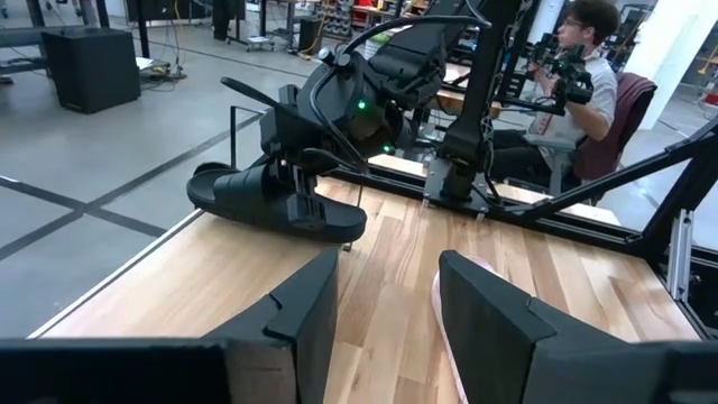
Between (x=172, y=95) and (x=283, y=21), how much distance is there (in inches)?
102.98

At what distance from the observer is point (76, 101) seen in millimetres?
2817

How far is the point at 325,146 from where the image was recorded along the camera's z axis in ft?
1.282

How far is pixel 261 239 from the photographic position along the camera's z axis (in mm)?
525

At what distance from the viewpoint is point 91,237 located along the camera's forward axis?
170.6 cm

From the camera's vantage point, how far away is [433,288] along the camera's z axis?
0.513m

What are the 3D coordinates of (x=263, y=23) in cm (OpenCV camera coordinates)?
(-144.4, -268.1, 531.4)

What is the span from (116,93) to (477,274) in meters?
3.733

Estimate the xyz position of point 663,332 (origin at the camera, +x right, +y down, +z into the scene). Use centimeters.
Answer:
(42.9, 18.1, 51.1)

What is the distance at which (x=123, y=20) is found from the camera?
153.39 inches

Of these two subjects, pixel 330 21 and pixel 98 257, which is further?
pixel 330 21

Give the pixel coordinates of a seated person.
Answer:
(600, 84)

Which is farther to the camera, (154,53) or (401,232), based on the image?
(154,53)

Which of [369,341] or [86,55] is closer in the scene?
[369,341]

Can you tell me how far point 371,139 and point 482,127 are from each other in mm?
320

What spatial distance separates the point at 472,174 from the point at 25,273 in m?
1.798

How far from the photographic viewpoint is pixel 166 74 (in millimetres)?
3805

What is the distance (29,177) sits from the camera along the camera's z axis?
6.651ft
